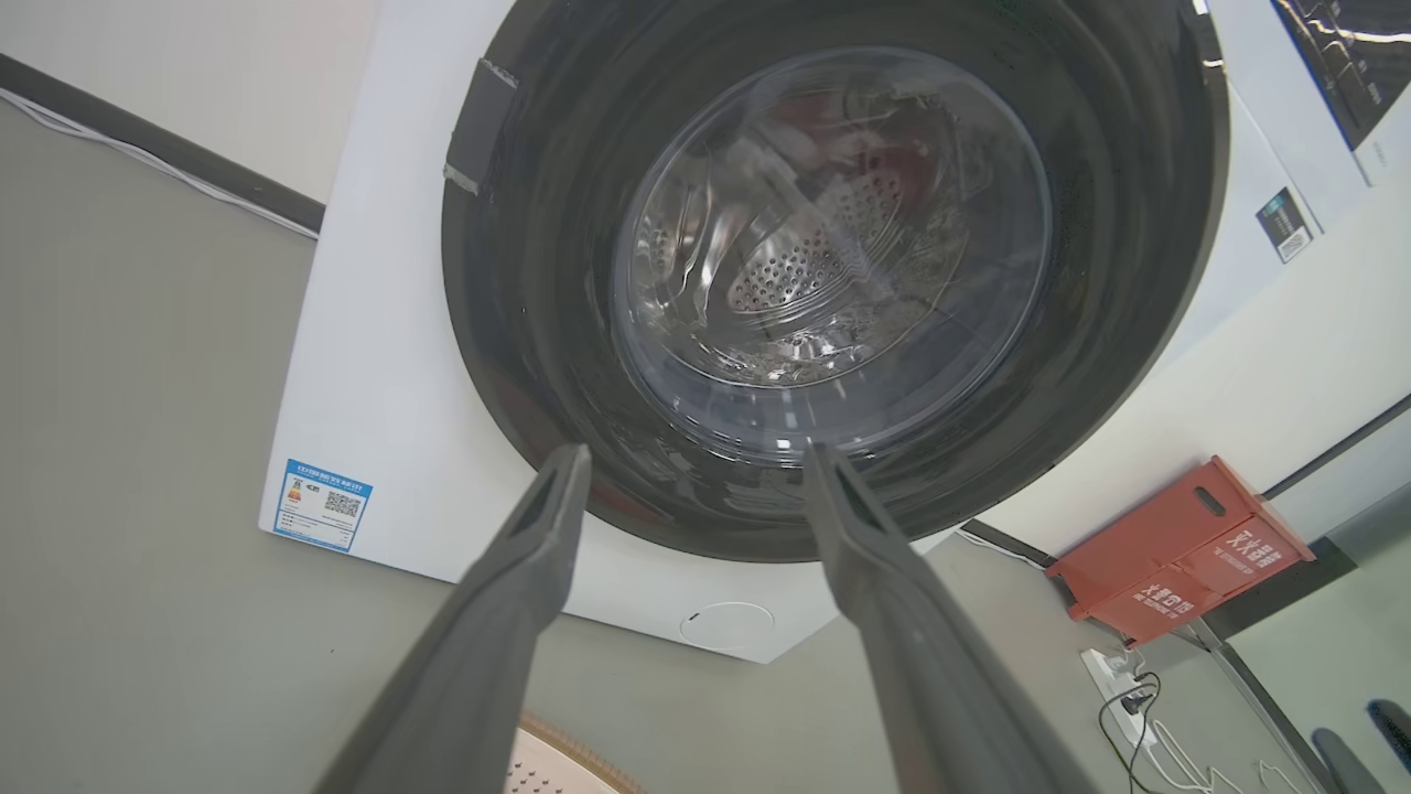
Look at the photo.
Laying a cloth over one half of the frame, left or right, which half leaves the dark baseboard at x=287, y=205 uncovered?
right
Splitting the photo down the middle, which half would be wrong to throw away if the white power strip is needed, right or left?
right
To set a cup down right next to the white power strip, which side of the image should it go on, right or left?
right
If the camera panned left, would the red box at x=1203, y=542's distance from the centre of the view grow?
yes
